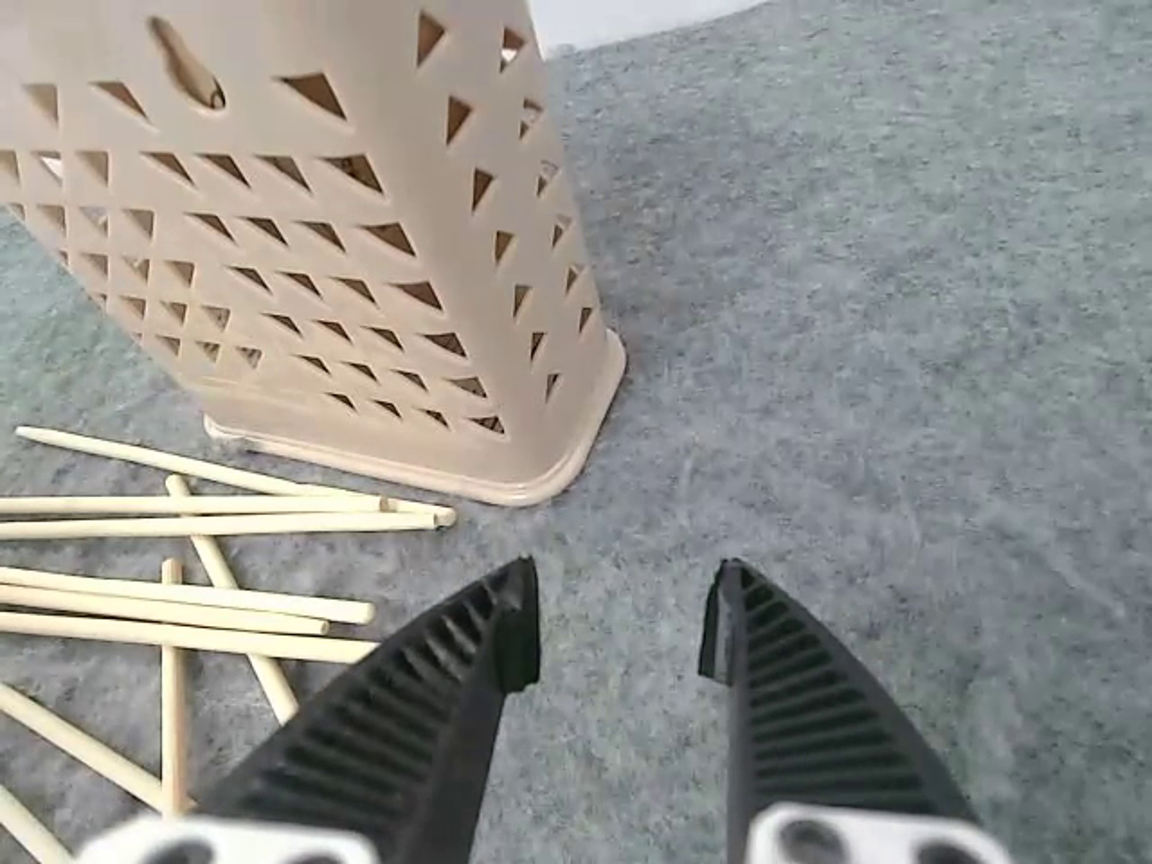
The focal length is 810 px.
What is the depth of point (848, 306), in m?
0.25
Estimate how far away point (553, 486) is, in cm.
22.8
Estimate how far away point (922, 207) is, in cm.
27.0
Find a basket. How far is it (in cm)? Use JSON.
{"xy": [362, 236], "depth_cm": 16.4}
